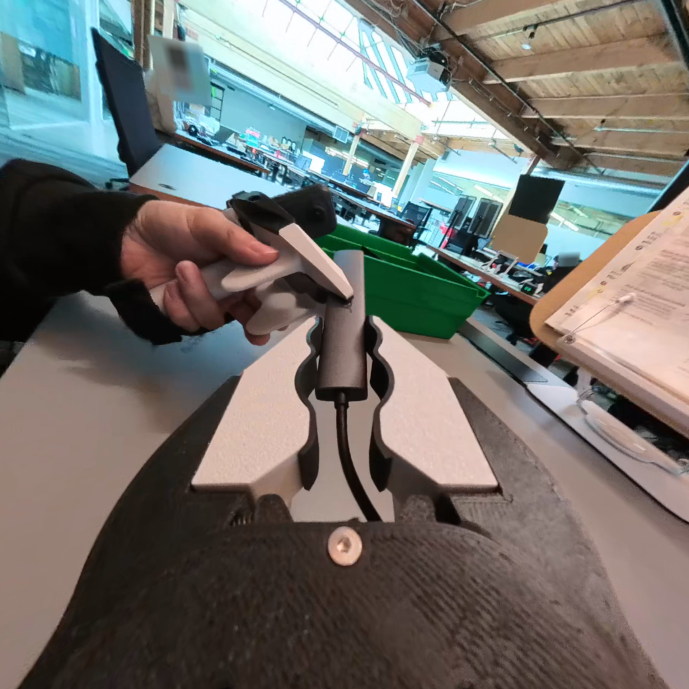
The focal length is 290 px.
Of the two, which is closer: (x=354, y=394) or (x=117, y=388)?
(x=354, y=394)

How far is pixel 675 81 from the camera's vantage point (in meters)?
3.71

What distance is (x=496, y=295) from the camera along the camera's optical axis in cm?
194.7

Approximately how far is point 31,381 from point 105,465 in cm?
8.1

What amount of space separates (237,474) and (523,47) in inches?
241.12

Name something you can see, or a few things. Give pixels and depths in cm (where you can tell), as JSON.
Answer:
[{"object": "rubbery black cable", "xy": [345, 440]}, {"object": "green bin", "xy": [402, 290], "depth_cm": 41.8}, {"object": "hub", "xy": [341, 354], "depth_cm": 12.4}, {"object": "smooth grey table", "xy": [112, 373], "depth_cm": 20.6}]

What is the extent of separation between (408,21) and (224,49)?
291.0 centimetres

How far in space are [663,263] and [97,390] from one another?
23.59 inches

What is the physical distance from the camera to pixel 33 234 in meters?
0.20

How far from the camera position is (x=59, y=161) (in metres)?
3.01

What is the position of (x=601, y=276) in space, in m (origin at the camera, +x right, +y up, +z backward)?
(0.352, 0.093, -0.395)

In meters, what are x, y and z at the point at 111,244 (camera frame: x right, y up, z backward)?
(-0.161, 0.069, -0.200)

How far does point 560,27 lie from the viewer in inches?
145.33

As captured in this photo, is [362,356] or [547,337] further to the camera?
[547,337]

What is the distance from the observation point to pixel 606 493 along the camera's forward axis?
0.30m

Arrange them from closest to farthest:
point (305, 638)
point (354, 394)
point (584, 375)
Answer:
1. point (305, 638)
2. point (354, 394)
3. point (584, 375)

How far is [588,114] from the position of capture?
4.71 m

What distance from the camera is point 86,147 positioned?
395.8 cm
